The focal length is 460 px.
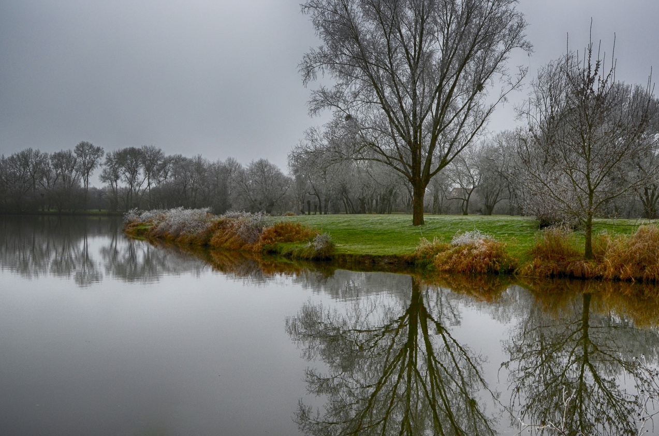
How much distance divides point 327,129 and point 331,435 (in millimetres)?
16800

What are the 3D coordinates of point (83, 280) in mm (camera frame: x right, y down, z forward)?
(-6177, 1578, 11684)

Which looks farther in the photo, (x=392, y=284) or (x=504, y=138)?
(x=504, y=138)

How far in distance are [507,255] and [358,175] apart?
3316 cm

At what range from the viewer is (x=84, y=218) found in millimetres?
67121

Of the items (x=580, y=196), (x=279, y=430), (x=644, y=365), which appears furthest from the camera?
(x=580, y=196)

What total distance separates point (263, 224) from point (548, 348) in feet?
56.7

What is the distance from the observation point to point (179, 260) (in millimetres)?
16737

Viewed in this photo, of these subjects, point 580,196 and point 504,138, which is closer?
point 580,196

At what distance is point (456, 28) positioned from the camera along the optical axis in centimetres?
1853

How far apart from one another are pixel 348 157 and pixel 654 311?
511 inches

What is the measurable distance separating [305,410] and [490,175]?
149 ft

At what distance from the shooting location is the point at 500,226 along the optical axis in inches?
756

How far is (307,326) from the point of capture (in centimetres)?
724

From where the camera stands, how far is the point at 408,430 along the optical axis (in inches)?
150

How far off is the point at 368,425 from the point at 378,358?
5.82 feet

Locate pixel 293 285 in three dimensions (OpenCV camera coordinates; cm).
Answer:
(-88, 166, 1124)

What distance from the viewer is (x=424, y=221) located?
21848 mm

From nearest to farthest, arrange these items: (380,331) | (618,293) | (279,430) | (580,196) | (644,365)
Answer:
(279,430), (644,365), (380,331), (618,293), (580,196)

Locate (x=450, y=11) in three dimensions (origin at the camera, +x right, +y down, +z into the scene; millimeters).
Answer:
(5012, -8536, 18784)

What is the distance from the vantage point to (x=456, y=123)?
21.0 m

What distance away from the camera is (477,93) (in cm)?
1952

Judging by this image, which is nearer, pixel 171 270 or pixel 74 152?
pixel 171 270
